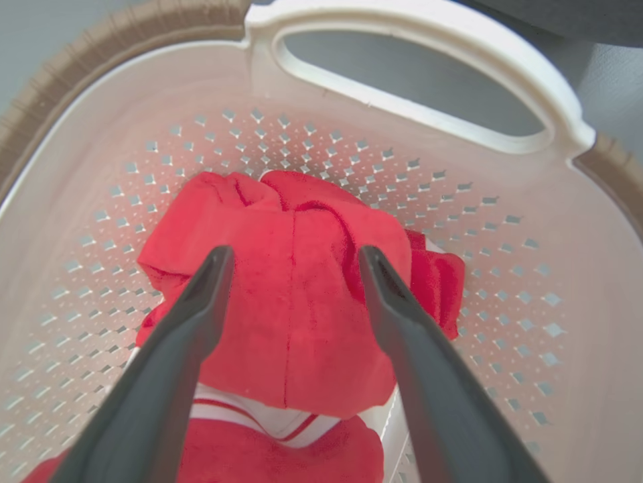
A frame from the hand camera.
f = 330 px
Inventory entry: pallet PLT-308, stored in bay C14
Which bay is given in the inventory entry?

Bay C14

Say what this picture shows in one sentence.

A gripper with two dark fingers is held over red clothing or cloth lying in a white plastic basket.

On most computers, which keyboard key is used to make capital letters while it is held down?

The Shift key

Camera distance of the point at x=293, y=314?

5.2 in

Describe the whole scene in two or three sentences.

The view looks down into a pale plastic basket with a cut-out handle and many small holes in its sides. Red fabric is bunched up at the bottom, some of it with white trim. Two blurry dark gripper fingers reach in from the lower edge, and a grey surface is visible outside the basket.

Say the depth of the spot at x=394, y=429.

8.1 in

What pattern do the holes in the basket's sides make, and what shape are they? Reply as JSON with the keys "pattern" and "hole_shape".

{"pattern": "rows of small holes", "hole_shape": "diamond"}

